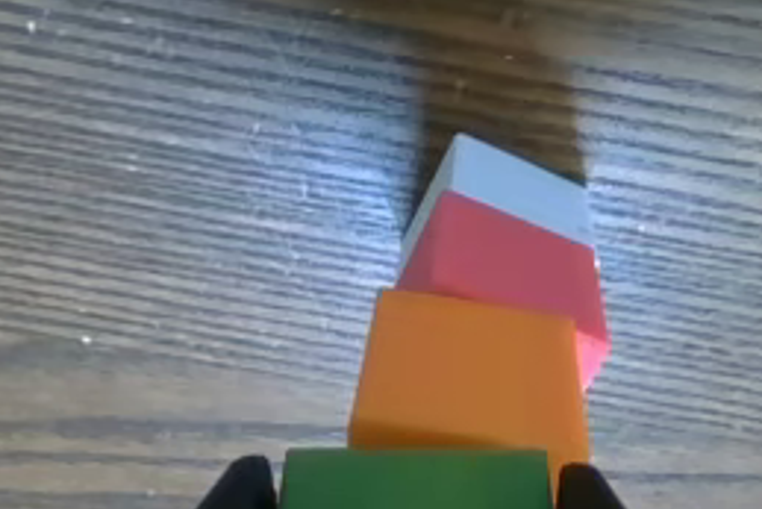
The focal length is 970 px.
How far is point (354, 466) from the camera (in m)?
0.093
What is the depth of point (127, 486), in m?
0.210
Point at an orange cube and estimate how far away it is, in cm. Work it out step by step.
Location: (472, 369)
Edges: (362, 366), (583, 400)
Size in the image = √((583 − 362)² + (400 − 366)²) = 224 px
Real size ≈ 2.6 cm
Depth = focal length × real size / size in the image = 970 × 2.6 / 224 = 11.3 cm
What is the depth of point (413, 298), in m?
0.120
